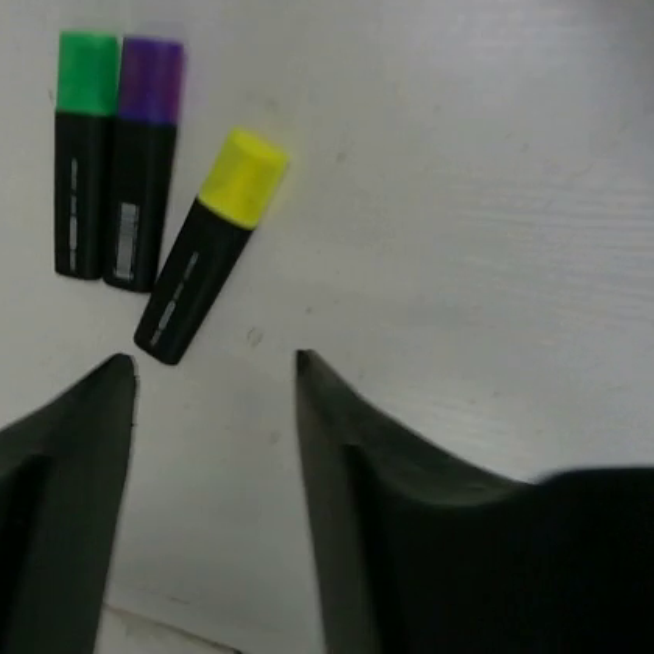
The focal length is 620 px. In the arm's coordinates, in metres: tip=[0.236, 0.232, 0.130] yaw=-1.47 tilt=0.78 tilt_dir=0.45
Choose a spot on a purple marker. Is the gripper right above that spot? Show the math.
Purple marker: at (151, 69)
Where the gripper would land: (312, 292)
Offset right in the image ≈ -0.059 m
Offset up in the image ≈ 0.088 m
Image right, in the arm's axes = (cos(yaw), sin(yaw)) = (cos(-1.47), sin(-1.47)) = (0.101, -0.995)
Image up, in the arm's axes = (-sin(yaw), cos(yaw)) = (0.995, 0.101)
Move = offset right × image right + offset up × image up = -0.059 × (0.101, -0.995) + 0.088 × (0.995, 0.101) = (0.082, 0.068) m
Goal = tip + move = (0.236, 0.232) + (0.082, 0.068) = (0.318, 0.300) m
Distance to move = √(0.082² + 0.068²) = 0.107 m
Lined up (within 0.02 m)? 0.107 ≥ 0.02, so no
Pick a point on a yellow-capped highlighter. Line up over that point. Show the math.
Yellow-capped highlighter: at (242, 182)
Where the gripper would land: (312, 292)
Offset right in the image ≈ -0.024 m
Offset up in the image ≈ 0.045 m
Image right, in the arm's axes = (cos(yaw), sin(yaw)) = (cos(-1.47), sin(-1.47)) = (0.101, -0.995)
Image up, in the arm's axes = (-sin(yaw), cos(yaw)) = (0.995, 0.101)
Move = offset right × image right + offset up × image up = -0.024 × (0.101, -0.995) + 0.045 × (0.995, 0.101) = (0.042, 0.028) m
Goal = tip + move = (0.236, 0.232) + (0.042, 0.028) = (0.278, 0.260) m
Distance to move = √(0.042² + 0.028²) = 0.050 m
Lined up before moving (within 0.02 m)? 0.050 ≥ 0.02, so no
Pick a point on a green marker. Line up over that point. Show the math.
Green marker: at (89, 55)
Where the gripper would land: (312, 292)
Offset right in the image ≈ -0.088 m
Offset up in the image ≈ 0.096 m
Image right, in the arm's axes = (cos(yaw), sin(yaw)) = (cos(-1.47), sin(-1.47)) = (0.101, -0.995)
Image up, in the arm's axes = (-sin(yaw), cos(yaw)) = (0.995, 0.101)
Move = offset right × image right + offset up × image up = -0.088 × (0.101, -0.995) + 0.096 × (0.995, 0.101) = (0.087, 0.097) m
Goal = tip + move = (0.236, 0.232) + (0.087, 0.097) = (0.323, 0.329) m
Distance to move = √(0.087² + 0.097²) = 0.130 m
Lined up before moving (within 0.02 m)? 0.130 ≥ 0.02, so no
